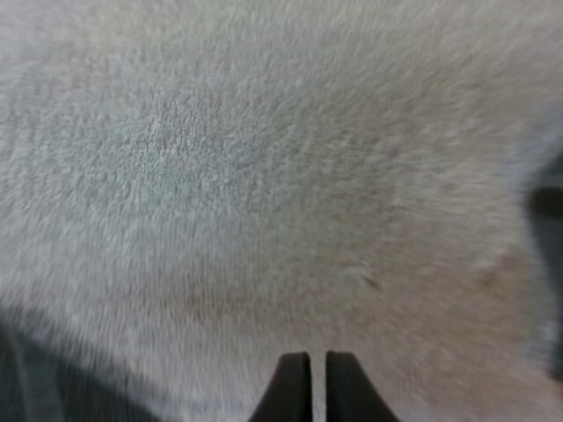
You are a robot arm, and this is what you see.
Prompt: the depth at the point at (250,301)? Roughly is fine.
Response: Roughly 24 centimeters from the viewpoint.

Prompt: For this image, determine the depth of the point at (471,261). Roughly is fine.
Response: I'd say 25 centimeters.

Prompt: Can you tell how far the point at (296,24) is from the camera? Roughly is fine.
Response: The camera is 26 centimeters from the point at (296,24).

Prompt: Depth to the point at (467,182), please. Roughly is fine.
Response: It's roughly 25 centimeters from the lens.

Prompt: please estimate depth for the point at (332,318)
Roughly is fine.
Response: 24 centimeters.

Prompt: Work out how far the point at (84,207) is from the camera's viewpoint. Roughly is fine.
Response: Looks like 24 centimeters.

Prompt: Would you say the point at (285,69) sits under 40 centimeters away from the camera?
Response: yes

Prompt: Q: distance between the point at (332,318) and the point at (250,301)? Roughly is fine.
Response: Roughly 4 centimeters in a straight line.

